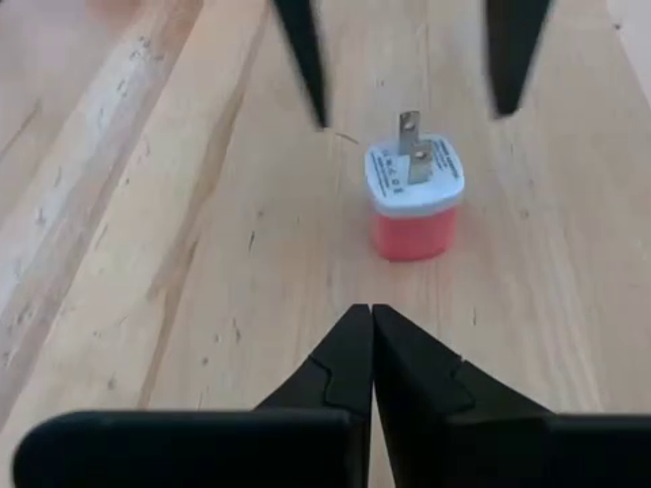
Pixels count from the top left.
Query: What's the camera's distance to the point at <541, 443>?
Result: 3.4 cm, roughly.
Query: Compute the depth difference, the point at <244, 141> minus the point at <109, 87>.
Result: Something like -3.8 cm.
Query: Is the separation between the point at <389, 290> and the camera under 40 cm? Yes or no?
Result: yes
